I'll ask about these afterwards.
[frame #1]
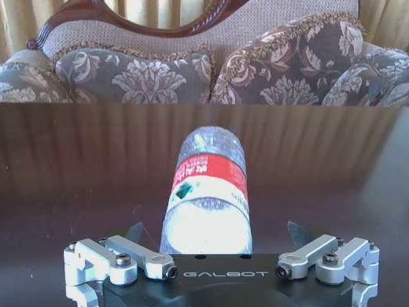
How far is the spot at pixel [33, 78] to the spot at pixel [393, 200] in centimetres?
124.6
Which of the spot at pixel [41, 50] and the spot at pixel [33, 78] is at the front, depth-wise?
spot at pixel [33, 78]
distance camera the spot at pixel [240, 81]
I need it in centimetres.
141.9
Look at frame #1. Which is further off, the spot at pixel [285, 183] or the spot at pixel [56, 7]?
spot at pixel [56, 7]
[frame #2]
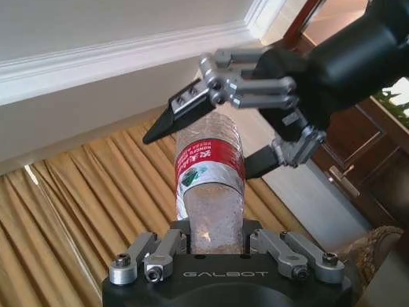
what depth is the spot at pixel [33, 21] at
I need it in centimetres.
157.7
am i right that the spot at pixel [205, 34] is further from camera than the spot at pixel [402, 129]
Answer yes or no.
Yes.
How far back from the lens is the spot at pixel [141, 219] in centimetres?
239.6
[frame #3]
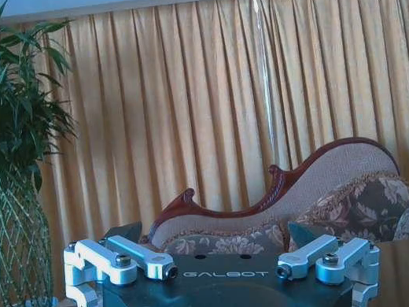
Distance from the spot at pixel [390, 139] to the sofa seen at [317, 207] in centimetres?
130.0
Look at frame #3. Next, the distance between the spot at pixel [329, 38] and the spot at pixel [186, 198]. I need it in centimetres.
181.9
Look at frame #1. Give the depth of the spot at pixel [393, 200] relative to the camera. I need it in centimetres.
33.3
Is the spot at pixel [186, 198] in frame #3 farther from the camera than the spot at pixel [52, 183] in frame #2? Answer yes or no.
No.
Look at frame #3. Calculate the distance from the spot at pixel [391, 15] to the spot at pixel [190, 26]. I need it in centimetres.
169.7
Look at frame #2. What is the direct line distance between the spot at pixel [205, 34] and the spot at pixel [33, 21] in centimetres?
138.8
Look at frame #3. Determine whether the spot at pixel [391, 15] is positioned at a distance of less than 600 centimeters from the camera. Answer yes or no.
Yes.
